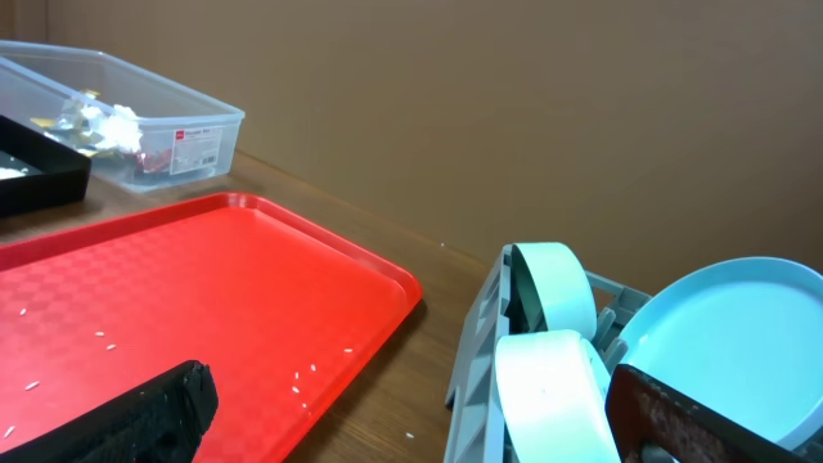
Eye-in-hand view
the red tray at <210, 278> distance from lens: 0.404 meters
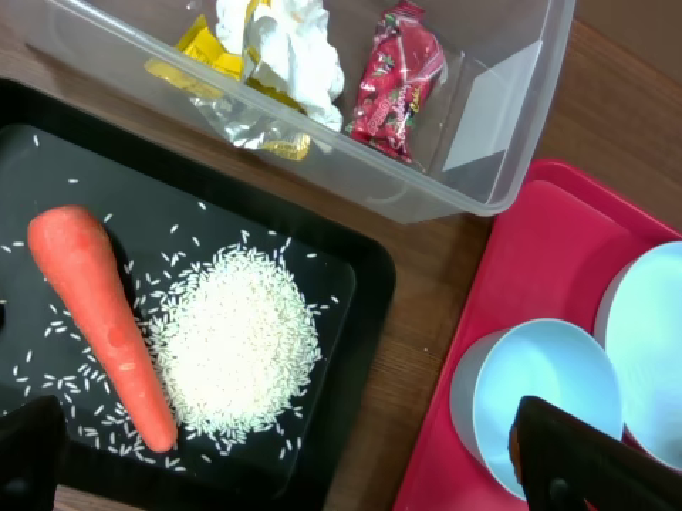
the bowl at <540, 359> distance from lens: 0.345 meters
